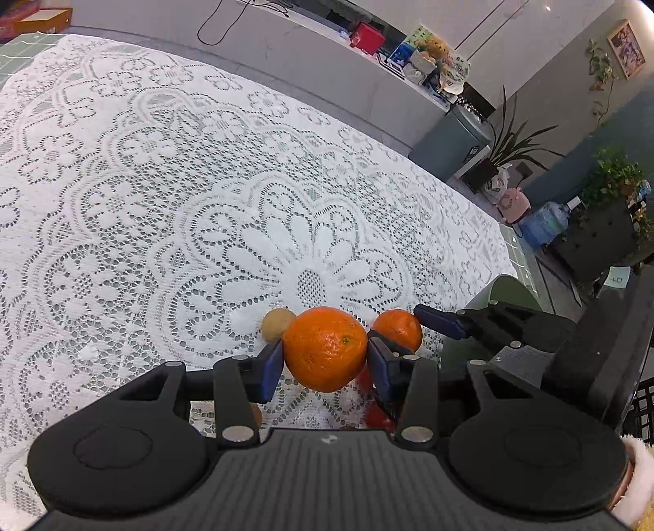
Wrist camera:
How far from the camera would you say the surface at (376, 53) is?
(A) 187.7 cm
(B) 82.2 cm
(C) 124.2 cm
(C)
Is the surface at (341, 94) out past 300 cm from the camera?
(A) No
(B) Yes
(A)
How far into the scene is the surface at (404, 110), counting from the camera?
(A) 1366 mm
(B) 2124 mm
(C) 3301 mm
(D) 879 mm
(A)
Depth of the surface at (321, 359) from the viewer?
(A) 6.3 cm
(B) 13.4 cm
(B)
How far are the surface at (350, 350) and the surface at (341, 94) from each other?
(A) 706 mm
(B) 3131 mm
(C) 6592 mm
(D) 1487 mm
(D)
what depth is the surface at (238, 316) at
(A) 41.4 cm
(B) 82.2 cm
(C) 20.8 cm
(C)
